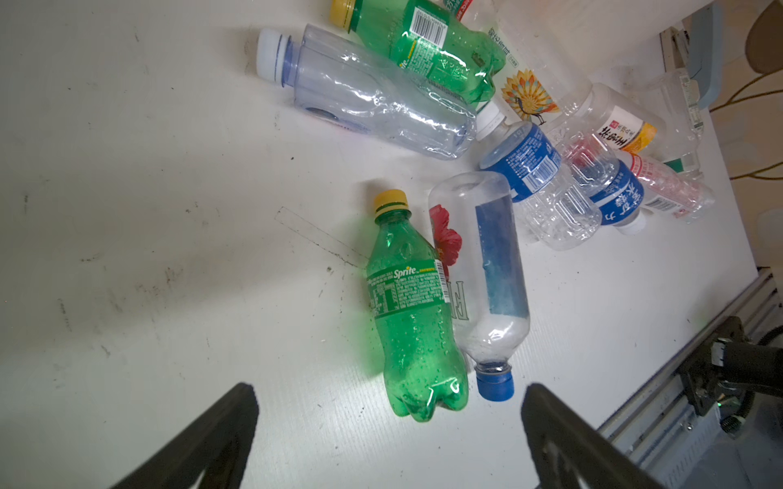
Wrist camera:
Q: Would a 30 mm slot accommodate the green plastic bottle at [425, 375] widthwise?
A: no
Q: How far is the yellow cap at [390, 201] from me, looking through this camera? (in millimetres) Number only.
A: 228
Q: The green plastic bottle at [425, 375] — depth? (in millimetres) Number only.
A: 181
